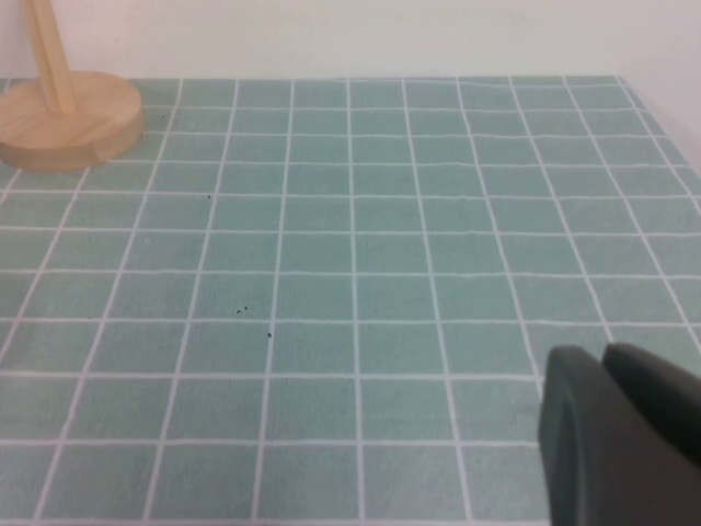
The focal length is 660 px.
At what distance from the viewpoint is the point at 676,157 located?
1.471ft

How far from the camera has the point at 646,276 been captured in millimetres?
355

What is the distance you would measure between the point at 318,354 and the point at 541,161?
0.23m

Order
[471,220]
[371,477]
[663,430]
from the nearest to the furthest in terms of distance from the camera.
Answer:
[663,430] < [371,477] < [471,220]

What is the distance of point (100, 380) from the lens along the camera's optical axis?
0.29 metres

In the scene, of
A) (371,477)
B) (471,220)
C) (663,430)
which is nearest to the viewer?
(663,430)

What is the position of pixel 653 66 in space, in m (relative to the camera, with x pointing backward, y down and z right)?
(-0.503, -0.154, 0.235)

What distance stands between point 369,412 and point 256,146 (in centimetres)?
22.7

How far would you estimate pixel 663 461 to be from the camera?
0.250ft

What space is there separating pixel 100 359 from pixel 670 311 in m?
0.28

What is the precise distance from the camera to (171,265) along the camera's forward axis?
13.69 inches

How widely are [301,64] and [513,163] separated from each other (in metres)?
0.17

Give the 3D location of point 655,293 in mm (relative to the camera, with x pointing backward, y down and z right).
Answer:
(-345, 12, 162)

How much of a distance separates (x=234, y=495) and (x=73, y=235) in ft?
0.62

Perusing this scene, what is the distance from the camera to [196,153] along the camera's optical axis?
0.43m

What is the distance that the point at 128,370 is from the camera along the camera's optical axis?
0.958ft

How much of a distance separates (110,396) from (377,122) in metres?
0.28

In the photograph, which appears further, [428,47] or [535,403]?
[428,47]

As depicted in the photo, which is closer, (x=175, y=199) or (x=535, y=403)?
(x=535, y=403)

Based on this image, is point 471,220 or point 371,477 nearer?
point 371,477

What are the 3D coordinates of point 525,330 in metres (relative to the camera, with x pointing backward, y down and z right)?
(-0.321, 0.029, 0.089)

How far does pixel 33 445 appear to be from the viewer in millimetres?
261

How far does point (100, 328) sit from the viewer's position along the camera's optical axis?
1.021 feet
